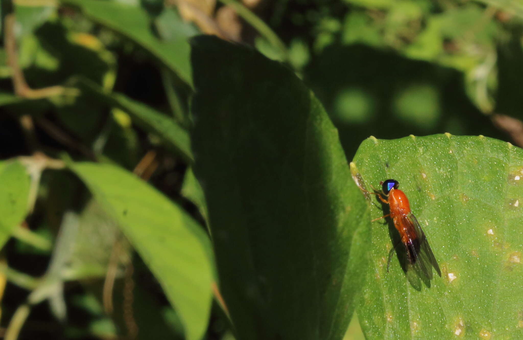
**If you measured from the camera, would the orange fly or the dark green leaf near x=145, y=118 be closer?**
the orange fly

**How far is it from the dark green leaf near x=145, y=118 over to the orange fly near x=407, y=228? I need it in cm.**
approx. 4.5 cm

